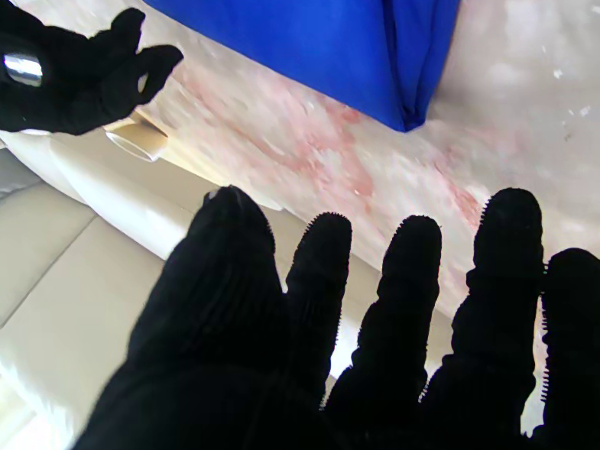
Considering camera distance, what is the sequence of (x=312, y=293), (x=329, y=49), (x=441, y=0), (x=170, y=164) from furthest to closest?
(x=170, y=164), (x=329, y=49), (x=441, y=0), (x=312, y=293)

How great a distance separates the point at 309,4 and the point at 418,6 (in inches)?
2.23

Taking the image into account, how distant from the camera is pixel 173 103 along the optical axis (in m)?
0.524

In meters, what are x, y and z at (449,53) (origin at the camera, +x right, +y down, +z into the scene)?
(0.074, -0.084, 0.198)

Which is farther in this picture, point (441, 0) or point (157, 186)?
point (157, 186)

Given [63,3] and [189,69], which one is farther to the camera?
[63,3]

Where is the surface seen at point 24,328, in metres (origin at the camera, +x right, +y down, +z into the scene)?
(-0.351, 0.132, 0.561)

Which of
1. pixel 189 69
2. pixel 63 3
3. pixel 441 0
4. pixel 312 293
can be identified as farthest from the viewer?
pixel 63 3

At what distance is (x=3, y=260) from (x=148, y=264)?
214 mm

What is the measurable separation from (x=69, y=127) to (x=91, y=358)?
0.366 m

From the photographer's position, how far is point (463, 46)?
0.627 ft

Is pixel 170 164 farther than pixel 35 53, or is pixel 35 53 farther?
pixel 170 164

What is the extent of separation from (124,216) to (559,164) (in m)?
0.574

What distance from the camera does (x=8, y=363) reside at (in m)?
0.537

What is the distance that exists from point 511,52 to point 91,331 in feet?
1.818

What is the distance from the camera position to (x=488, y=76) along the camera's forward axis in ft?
0.632

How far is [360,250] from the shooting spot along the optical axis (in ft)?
1.562

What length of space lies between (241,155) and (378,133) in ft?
0.833

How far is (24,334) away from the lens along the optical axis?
557 millimetres

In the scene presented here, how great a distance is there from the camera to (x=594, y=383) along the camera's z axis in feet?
0.309

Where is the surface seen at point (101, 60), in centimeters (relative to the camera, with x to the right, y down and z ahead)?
(-11.7, -9.8, 25.5)

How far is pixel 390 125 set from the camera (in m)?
0.231

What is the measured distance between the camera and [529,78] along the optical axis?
0.179m
